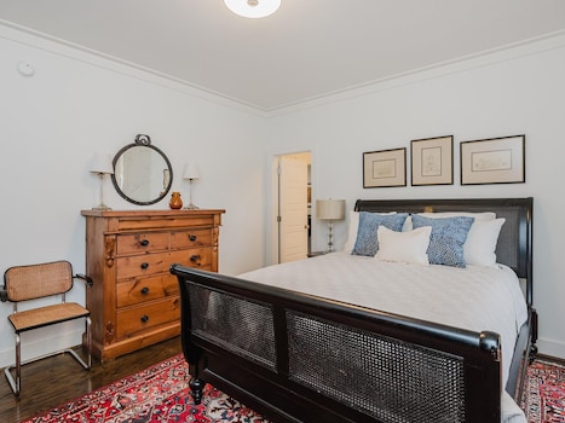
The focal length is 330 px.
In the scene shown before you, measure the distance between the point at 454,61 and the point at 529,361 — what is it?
279 centimetres

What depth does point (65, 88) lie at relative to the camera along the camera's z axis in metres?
3.02

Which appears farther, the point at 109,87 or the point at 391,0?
the point at 109,87

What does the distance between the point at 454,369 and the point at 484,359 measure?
127 millimetres

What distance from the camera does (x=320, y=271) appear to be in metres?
2.41

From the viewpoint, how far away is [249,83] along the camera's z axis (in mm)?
3923

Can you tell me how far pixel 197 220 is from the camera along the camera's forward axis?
3474 mm

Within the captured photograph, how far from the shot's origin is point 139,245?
2.99 metres

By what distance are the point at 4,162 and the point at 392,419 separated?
3.23 m

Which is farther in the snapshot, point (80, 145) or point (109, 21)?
point (80, 145)

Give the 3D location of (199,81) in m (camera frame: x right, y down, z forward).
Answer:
(-0.96, -1.49, 3.88)

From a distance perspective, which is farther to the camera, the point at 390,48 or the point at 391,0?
the point at 390,48

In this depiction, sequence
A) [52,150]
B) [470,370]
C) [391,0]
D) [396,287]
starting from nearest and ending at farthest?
1. [470,370]
2. [396,287]
3. [391,0]
4. [52,150]

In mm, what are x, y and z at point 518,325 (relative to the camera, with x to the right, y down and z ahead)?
(1514, 735, 2092)

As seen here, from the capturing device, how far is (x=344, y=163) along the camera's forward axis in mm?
4152

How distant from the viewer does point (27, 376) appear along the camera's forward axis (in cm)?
252

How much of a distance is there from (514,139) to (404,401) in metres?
2.73

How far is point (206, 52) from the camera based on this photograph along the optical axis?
10.3ft

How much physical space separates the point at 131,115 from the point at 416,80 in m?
3.00

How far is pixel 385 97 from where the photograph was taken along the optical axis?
3.79 metres

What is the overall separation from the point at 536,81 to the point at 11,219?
456cm

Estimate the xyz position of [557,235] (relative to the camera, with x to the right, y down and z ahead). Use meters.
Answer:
(2.32, 0.20, 2.77)

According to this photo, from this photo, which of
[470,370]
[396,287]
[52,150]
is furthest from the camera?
[52,150]
